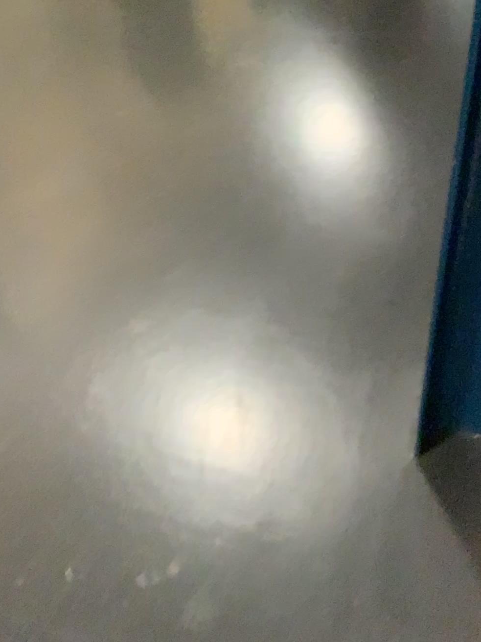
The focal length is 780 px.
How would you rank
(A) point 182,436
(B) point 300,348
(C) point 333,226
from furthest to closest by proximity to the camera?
(C) point 333,226 > (B) point 300,348 > (A) point 182,436

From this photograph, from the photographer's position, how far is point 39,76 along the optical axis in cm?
243

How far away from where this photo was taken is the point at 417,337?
1.63 m

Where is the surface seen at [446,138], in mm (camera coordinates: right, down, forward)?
(546, -480, 2052)

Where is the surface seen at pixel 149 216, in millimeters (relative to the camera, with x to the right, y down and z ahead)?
(-228, -263, 1941)

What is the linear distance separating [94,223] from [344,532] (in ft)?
3.28

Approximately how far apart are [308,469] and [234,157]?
957 millimetres

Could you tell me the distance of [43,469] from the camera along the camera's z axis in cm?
149

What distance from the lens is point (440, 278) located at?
44.9 inches

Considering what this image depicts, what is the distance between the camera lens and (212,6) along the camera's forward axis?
2632 mm

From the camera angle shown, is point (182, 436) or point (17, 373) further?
point (17, 373)

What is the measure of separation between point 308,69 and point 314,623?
163 centimetres

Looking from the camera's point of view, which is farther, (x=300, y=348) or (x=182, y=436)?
(x=300, y=348)

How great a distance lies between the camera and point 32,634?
1.29 metres

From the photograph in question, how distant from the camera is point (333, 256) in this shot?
5.89 ft

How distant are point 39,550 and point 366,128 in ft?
4.48

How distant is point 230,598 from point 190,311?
64 cm

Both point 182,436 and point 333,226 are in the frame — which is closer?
point 182,436

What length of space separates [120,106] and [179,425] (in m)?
1.15

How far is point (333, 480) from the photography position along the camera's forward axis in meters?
1.42

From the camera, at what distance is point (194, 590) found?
1317 millimetres

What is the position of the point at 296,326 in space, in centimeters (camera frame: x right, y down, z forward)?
(12, 1, 167)

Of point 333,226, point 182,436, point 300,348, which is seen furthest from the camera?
point 333,226
